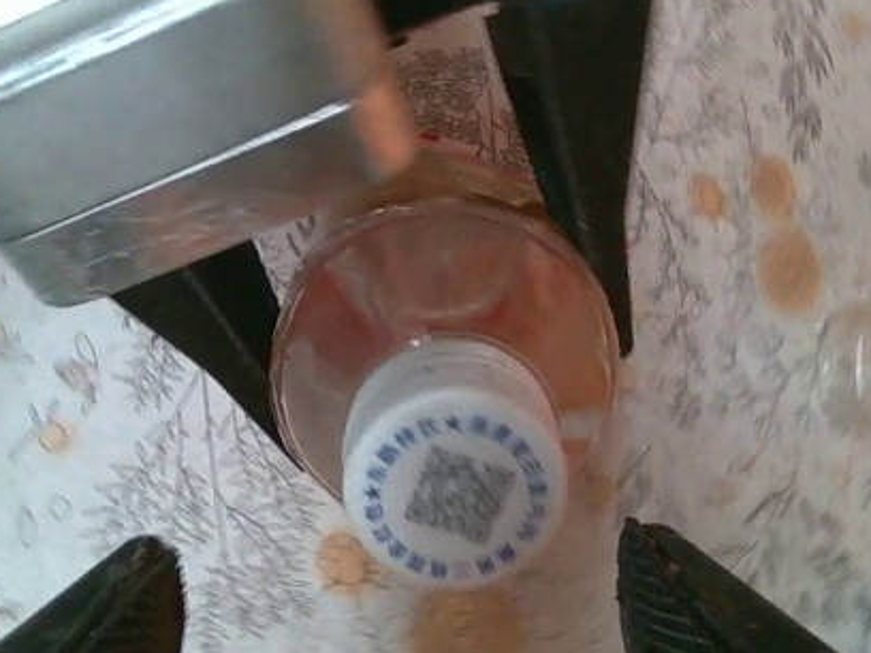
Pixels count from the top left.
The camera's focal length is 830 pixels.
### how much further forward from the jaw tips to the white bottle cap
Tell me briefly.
Close to 0.019m.

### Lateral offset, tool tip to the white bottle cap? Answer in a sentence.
It comes to 0.007m right.

